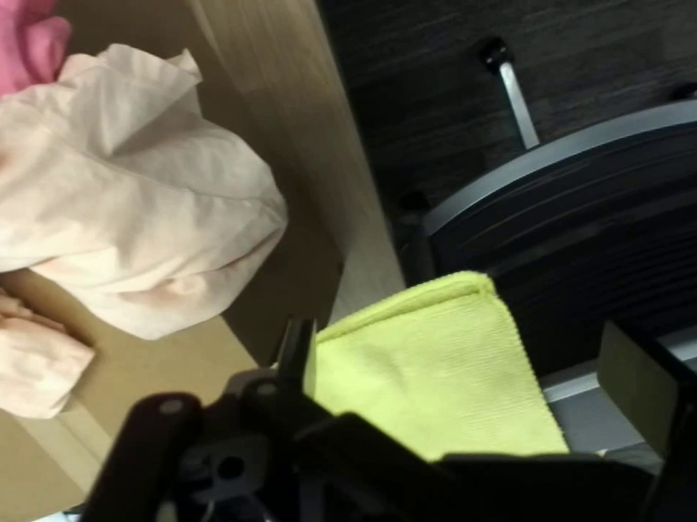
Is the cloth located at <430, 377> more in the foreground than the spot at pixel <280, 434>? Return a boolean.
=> False
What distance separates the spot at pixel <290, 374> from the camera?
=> 12.5 cm.
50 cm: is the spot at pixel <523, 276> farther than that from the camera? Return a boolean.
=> True
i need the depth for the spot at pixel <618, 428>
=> 26.5 cm.
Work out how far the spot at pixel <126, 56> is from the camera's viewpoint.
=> 30.4 cm.
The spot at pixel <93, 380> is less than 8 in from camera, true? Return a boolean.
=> False
